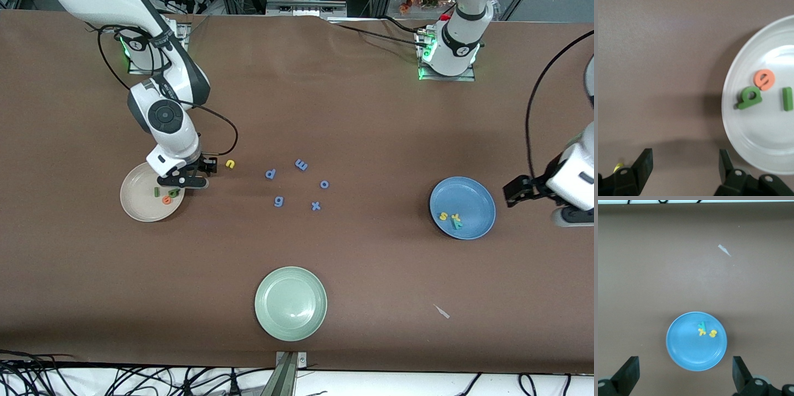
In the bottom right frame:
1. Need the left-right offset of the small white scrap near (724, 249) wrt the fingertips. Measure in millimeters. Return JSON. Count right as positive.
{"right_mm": 102}
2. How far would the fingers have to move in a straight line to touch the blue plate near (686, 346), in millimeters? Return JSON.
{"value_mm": 381}
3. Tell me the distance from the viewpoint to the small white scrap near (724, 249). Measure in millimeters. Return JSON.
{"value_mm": 515}
